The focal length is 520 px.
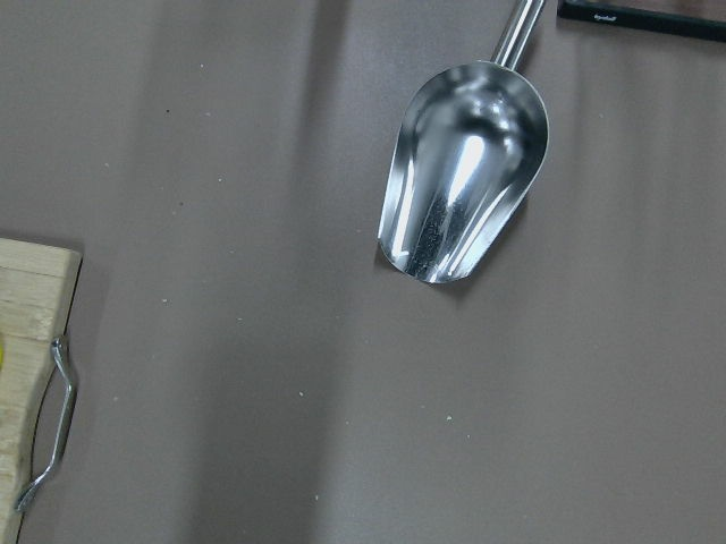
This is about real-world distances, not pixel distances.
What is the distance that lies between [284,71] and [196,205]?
12.1 centimetres

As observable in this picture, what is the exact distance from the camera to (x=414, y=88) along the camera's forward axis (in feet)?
1.297

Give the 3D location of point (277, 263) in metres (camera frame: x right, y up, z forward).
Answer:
(-0.063, 0.005, 0.379)

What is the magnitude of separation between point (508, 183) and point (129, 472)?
32.6 centimetres

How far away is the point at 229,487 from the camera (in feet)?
1.173

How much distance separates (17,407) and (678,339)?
1.491 feet

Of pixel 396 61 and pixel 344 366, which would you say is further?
pixel 396 61

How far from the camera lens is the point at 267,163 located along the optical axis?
1.276 feet

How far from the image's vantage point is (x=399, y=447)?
360mm

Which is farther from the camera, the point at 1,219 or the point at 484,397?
the point at 1,219

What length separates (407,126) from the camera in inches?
13.92

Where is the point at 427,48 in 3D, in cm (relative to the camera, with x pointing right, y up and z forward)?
(4.8, 16.9, 39.9)

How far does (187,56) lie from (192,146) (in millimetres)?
73

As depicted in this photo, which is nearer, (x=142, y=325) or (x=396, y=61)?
(x=142, y=325)

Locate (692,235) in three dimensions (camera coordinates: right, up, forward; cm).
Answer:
(23.5, 2.5, 37.6)

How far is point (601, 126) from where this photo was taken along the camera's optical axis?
38.8 cm

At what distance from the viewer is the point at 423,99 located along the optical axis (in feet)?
1.155

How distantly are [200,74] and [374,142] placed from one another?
0.144 m

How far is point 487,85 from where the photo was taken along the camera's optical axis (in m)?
0.352

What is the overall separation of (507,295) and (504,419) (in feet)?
0.283

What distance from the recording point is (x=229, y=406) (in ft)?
1.198
